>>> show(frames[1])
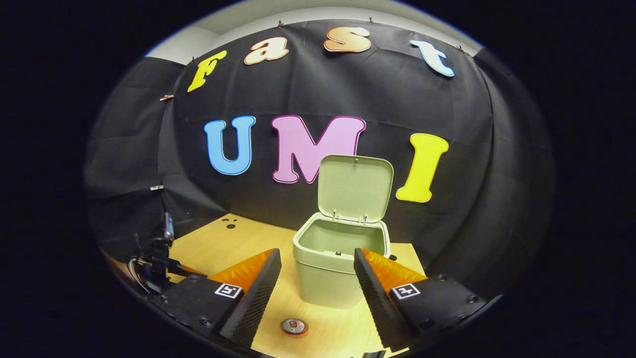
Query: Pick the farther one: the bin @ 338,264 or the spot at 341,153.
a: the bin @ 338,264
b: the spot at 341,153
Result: b
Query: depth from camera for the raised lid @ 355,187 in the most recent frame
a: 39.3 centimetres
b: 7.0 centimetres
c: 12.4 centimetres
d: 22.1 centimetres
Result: a
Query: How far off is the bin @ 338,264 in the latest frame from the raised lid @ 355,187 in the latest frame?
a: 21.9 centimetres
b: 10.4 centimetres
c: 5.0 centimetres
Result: a
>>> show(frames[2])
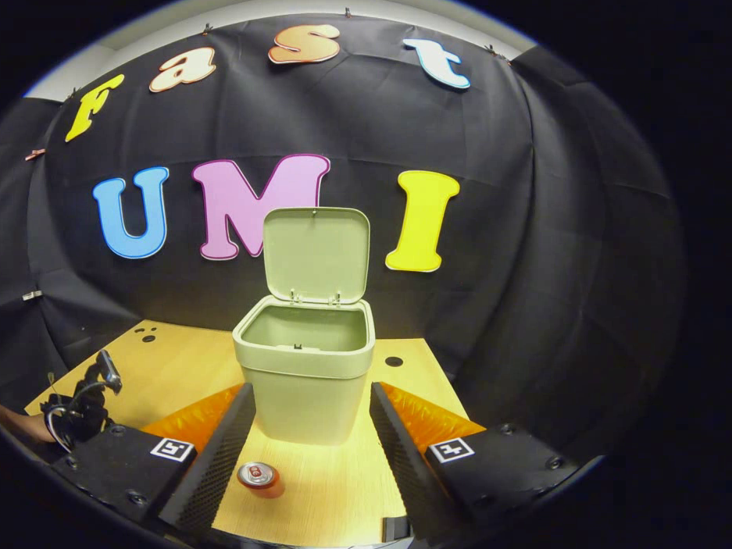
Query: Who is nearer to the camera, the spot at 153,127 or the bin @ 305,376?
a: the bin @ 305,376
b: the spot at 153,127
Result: a
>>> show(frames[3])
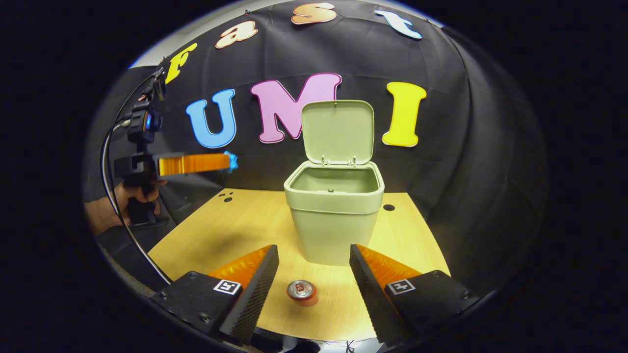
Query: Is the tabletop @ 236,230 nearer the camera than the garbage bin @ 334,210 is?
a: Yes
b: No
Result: b
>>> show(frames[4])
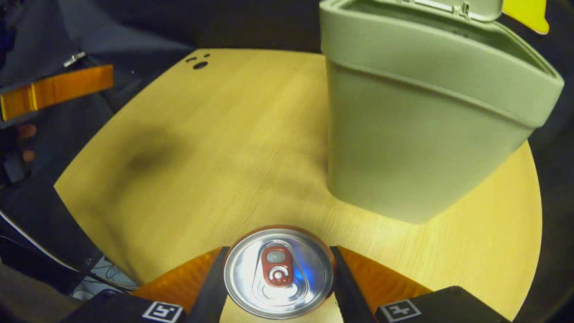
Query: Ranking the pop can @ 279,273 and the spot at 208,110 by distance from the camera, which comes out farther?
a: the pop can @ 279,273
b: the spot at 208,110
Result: b
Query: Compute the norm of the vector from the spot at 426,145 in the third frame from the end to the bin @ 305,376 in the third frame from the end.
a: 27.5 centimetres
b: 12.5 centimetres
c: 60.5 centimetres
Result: c
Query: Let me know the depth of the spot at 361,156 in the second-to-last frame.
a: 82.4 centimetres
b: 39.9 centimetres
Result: b
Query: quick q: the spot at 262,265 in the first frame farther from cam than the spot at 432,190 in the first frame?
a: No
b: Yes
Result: a
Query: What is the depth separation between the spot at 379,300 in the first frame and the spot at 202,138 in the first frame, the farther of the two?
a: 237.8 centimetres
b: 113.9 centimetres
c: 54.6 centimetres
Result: c
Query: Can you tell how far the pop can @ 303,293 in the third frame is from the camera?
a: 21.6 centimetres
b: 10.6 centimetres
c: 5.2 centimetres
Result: a
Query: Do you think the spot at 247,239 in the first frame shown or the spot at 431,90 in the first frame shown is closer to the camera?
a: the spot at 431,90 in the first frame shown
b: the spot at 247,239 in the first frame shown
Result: a
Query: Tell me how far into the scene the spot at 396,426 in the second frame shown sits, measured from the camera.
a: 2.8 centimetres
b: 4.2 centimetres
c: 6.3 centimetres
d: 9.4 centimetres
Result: d
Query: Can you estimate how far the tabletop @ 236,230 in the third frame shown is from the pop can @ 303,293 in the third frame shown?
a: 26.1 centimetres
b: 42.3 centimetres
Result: b
